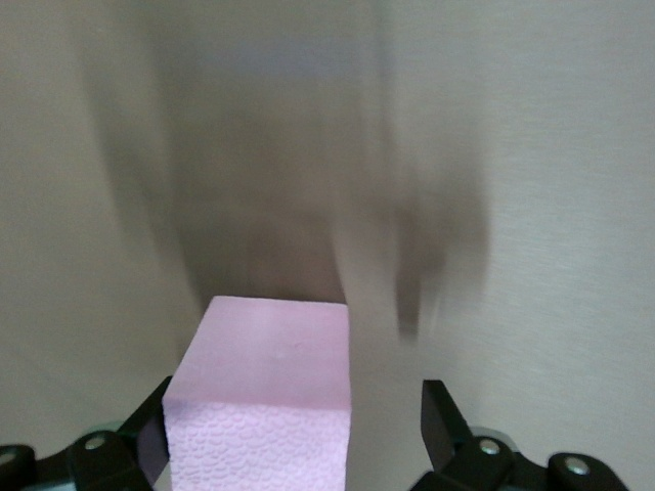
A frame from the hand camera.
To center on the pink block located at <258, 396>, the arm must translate left.
